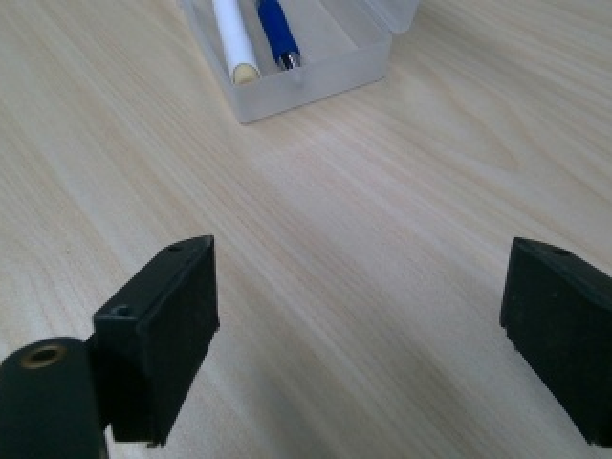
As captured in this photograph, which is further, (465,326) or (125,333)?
(465,326)

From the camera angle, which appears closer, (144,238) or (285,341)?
(285,341)

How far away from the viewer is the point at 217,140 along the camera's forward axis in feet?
0.55

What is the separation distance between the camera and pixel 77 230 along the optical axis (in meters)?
0.15

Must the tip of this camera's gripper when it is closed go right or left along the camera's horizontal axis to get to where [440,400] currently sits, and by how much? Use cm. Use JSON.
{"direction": "right", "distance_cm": 2.6}

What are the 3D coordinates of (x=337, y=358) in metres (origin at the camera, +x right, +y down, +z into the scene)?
(0.009, 0.038, 0.123)

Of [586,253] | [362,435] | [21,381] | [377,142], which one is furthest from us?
[377,142]

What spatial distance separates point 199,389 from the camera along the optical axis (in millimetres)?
120

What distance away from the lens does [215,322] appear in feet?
0.31

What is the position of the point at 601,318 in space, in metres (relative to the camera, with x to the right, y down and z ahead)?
(0.049, 0.015, 0.067)

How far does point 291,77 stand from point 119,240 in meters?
0.09

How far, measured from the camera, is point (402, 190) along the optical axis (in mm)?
153

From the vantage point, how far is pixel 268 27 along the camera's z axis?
189 mm

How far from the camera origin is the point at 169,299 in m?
0.07

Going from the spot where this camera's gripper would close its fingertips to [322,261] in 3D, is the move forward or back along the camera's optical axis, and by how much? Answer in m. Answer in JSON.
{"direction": "forward", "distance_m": 0.028}

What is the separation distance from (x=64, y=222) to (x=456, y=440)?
0.478 feet

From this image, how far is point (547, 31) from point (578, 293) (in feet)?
0.60

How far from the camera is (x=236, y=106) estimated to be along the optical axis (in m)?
0.17

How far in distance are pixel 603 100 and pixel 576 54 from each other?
0.101ft

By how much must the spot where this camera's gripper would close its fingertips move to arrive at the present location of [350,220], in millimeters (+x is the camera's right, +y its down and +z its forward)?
(4, -10, 35)

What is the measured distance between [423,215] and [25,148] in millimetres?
159

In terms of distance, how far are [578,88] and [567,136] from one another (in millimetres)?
31

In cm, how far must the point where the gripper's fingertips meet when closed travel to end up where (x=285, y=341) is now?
3.6

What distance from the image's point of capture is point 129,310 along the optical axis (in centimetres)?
6.5

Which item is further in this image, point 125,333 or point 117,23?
point 117,23

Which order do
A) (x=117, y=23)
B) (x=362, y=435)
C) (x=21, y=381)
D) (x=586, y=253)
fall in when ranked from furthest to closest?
(x=117, y=23)
(x=586, y=253)
(x=362, y=435)
(x=21, y=381)

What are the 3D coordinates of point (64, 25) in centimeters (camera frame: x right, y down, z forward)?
(-12.1, -10.2, 21.1)
